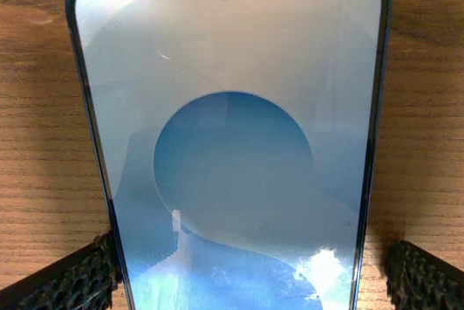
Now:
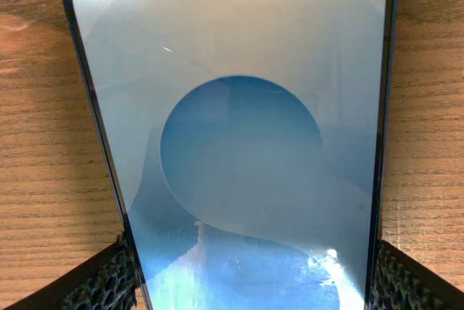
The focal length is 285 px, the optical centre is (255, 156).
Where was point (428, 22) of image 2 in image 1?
[445, 46]
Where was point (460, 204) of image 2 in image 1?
[462, 223]
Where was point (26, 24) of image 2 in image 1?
[51, 19]
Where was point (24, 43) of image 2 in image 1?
[47, 37]
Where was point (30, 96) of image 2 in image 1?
[45, 90]
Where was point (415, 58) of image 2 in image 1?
[430, 80]
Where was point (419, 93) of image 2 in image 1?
[431, 113]
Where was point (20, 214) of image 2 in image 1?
[24, 208]
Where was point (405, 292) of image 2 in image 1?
on the gripper
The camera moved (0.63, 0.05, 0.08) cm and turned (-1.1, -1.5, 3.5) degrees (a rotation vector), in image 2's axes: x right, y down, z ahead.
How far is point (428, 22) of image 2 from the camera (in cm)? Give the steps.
In image 1: (445, 46)
Lens distortion: small
Corrected for the turn = (445, 46) rotated by (1.1, 1.5, -3.5) degrees = (450, 26)
Parallax in x = 450 - 428 = 22 px
Pixels from centre = 450 - 255 = 195 px
Depth = (focal length * move right - pixels from centre * move ahead) / parallax = (285 * 0.63 - 195 * 0.08) / 22 = (179.55 - 15.6) / 22 = 163.95 / 22 = 7.5 cm
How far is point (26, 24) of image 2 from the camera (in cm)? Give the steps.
In image 1: (51, 19)
Lens distortion: small
Corrected for the turn = (51, 19) rotated by (1.1, 1.5, -3.5) degrees = (52, 27)
Parallax in x = 52 - 26 = 26 px
Pixels from centre = 52 - 255 = -203 px
Depth = (focal length * move right - pixels from centre * move ahead) / parallax = (285 * 0.63 - (-203) * 0.08) / 26 = (179.55 - (-16.24)) / 26 = 195.79 / 26 = 7.5 cm
